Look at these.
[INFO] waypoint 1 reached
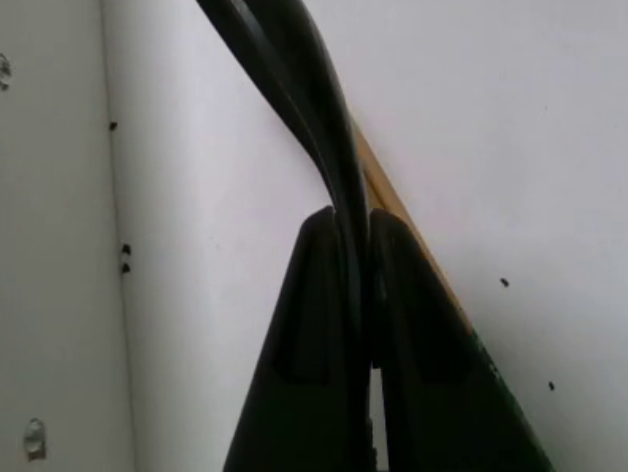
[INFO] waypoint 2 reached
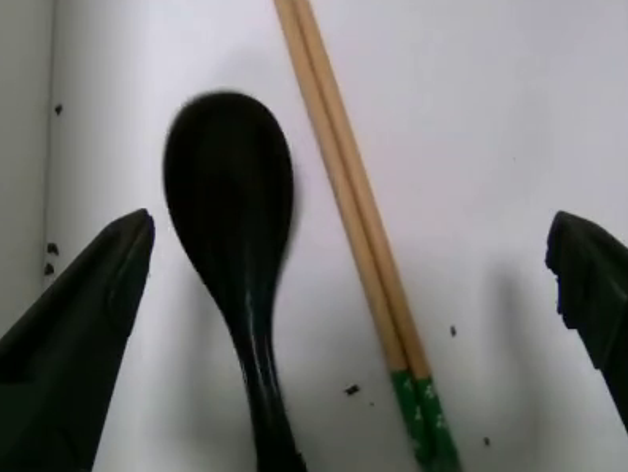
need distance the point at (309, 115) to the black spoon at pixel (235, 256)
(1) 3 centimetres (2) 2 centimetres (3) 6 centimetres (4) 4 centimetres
3
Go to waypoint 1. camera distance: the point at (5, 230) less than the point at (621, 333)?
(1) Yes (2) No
1
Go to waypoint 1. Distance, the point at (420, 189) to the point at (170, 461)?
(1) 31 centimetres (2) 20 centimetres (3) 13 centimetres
3
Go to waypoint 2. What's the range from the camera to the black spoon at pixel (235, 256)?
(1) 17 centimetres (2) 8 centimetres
1
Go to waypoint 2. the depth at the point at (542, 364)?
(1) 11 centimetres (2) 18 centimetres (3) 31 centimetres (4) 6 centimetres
2
